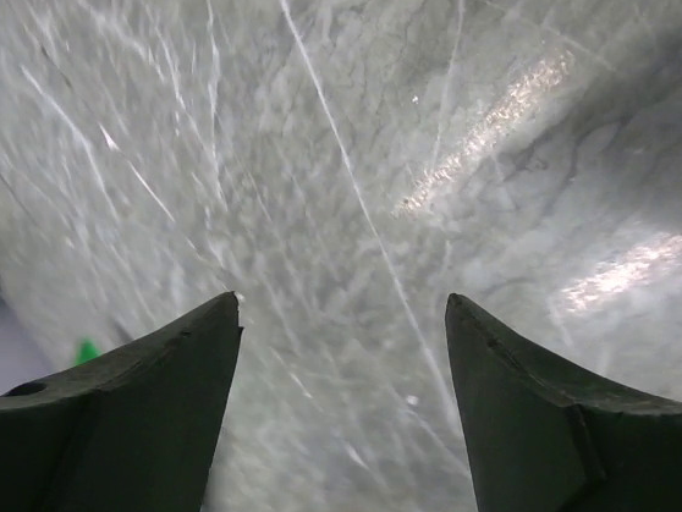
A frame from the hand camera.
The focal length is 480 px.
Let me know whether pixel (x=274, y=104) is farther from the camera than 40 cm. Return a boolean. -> False
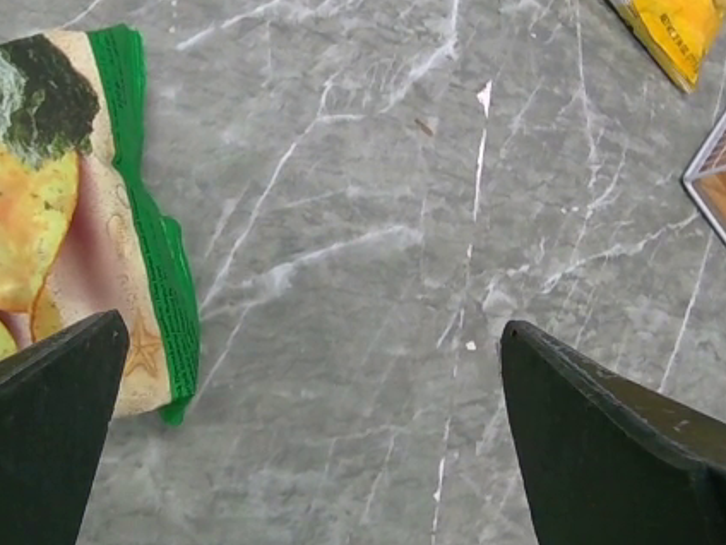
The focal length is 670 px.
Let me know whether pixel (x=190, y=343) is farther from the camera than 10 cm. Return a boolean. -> True
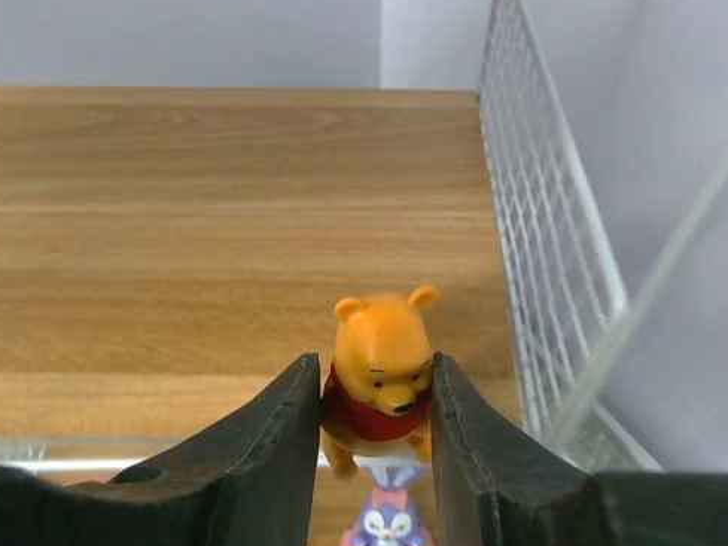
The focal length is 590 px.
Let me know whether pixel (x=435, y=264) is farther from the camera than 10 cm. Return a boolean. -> True
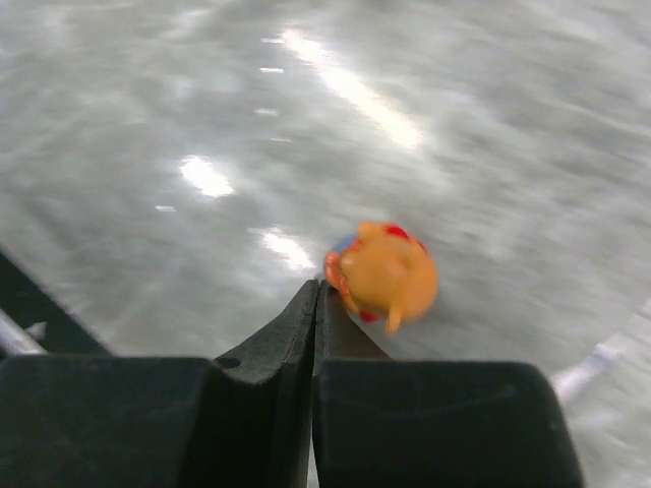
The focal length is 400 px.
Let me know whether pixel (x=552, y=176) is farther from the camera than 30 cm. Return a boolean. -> False
